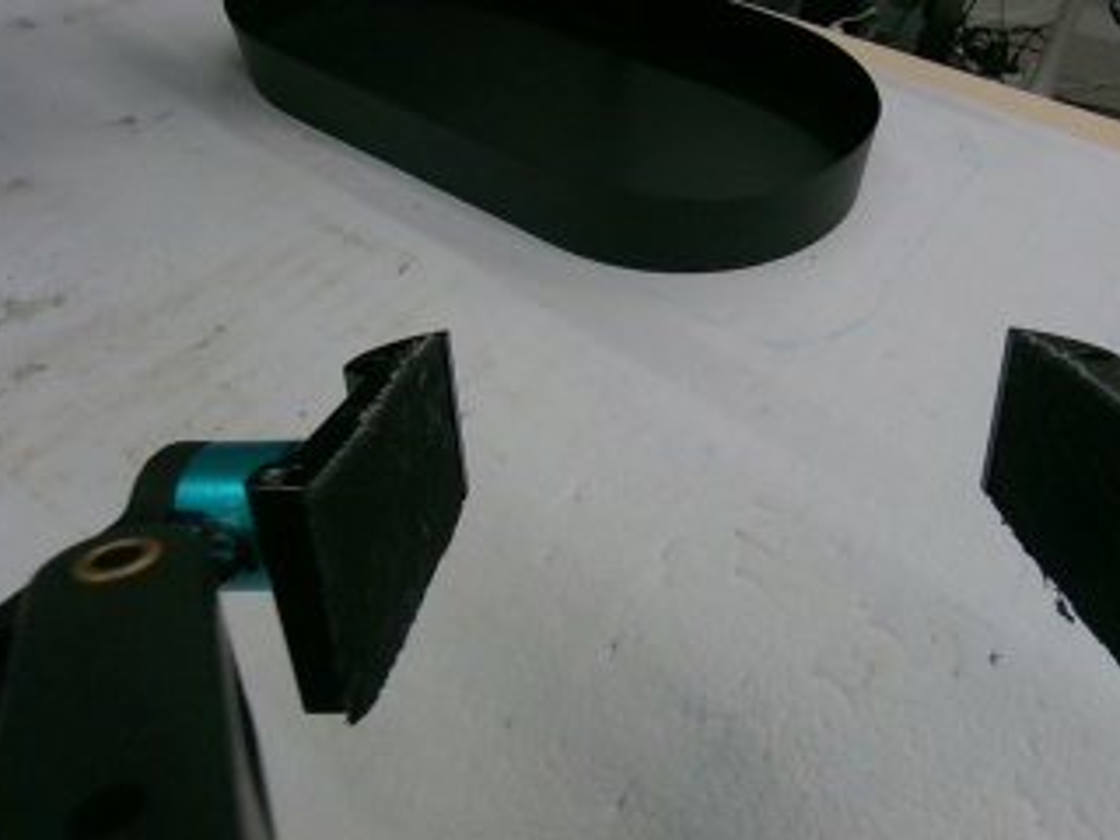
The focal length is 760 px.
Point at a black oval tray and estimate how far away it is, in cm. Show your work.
Pixel: (652, 127)
Edges: (334, 134), (869, 134)
Span in pixels = 869 - 334 = 535 px
True span: about 21.0 cm
Depth = focal length * true span / span in pixels = 760 * 21.0 / 535 = 29.8 cm
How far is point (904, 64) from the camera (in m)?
0.403
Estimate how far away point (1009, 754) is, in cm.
15.9
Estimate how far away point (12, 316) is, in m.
0.231
